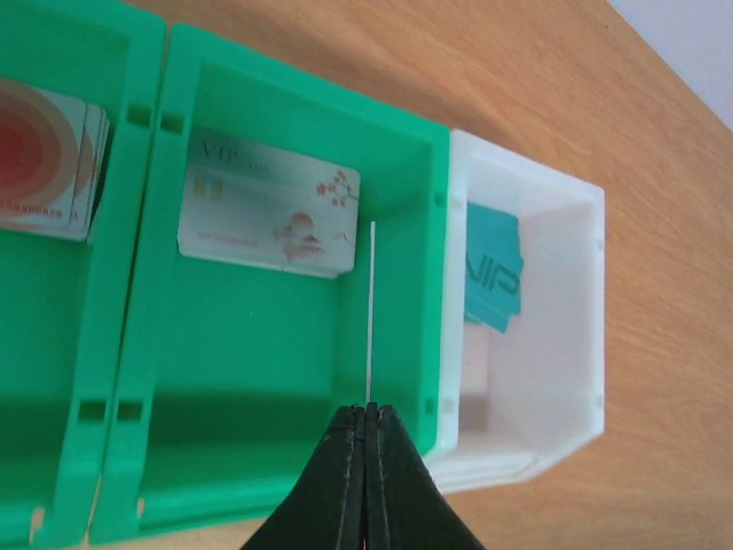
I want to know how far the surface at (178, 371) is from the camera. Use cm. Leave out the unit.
20.7
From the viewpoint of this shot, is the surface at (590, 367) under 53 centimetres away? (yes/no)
yes
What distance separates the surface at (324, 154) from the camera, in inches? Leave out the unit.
8.6
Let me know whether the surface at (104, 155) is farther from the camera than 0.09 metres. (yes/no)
yes
